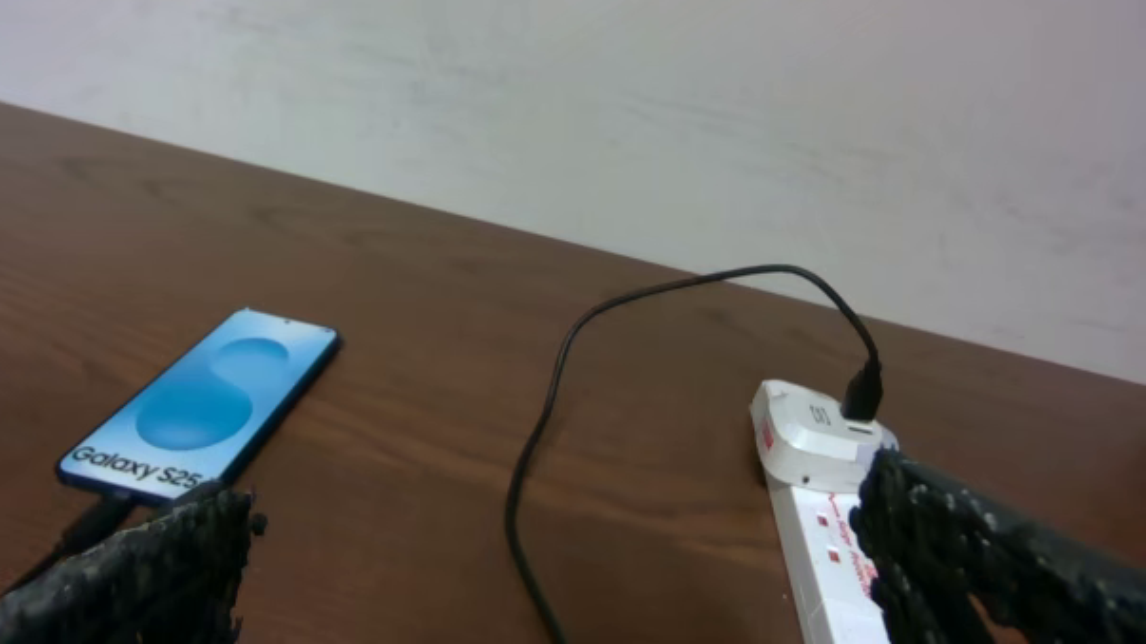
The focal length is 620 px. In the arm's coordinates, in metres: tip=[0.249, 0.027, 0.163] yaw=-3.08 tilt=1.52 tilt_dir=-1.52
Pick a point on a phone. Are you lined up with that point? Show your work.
Phone: at (181, 437)
Where the gripper would land if it went straight down: below the picture
Offset right in the picture: about -0.152 m
Offset up in the picture: about 0.176 m
Picture right, in the arm's axes = (cos(yaw), sin(yaw)) = (cos(-3.08), sin(-3.08)) = (-0.998, -0.062)
Picture up, in the arm's axes = (-sin(yaw), cos(yaw)) = (0.062, -0.998)
Move = offset right * picture right + offset up * picture up = -0.152 * (-0.998, -0.062) + 0.176 * (0.062, -0.998) = (0.163, -0.166) m
Goal = tip + move = (0.249, 0.027) + (0.163, -0.166) = (0.412, -0.139) m
Length of the move = sqrt(0.163^2 + (-0.166)^2) = 0.233 m
Lined up (within 0.02 m)? 0.233 >= 0.02, so no
